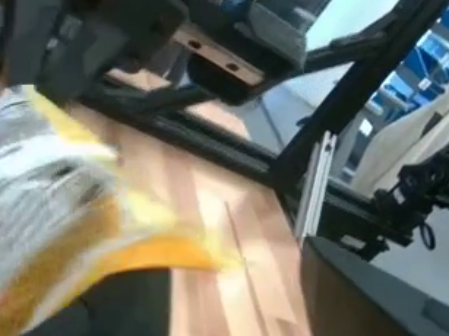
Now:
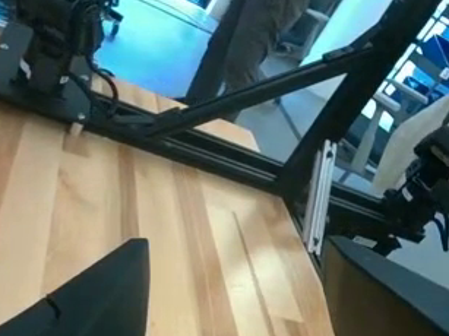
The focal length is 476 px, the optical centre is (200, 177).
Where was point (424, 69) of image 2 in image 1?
[404, 77]
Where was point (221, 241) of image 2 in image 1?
[212, 231]
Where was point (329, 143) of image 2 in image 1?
[329, 136]
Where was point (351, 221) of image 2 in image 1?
[341, 220]
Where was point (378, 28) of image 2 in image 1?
[392, 17]
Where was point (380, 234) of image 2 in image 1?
[370, 235]
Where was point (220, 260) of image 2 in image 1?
[211, 251]
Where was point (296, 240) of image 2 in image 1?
[288, 235]
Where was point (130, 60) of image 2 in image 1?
hidden
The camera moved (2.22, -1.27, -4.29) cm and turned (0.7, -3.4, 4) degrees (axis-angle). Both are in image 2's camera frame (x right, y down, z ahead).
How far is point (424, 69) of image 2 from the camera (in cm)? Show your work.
Match in image 1: (404, 77)
Lens distortion: small
Without the rotation = (404, 77) rotated by (-0.7, 3.4, -4) degrees = (430, 65)
Shift in x = 430 − 424 = 6 px, too small to triangulate
Depth by eye ≈ 373.0 cm
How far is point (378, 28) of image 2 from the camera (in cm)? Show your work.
Match in image 1: (392, 17)
Lens distortion: small
Without the rotation = (392, 17) rotated by (-0.7, 3.4, -4) degrees = (413, 5)
Shift in x = 413 − 378 = 35 px
Pixels from centre = 413 − 200 = 213 px
Depth = (focal length × move right − pixels from centre × move ahead) / shift = (476 × 2.22 − 213 × (-4.29)) / 35 = (1056.72 − (-913.77)) / 35 = 1970.49 / 35 = 56.3 cm
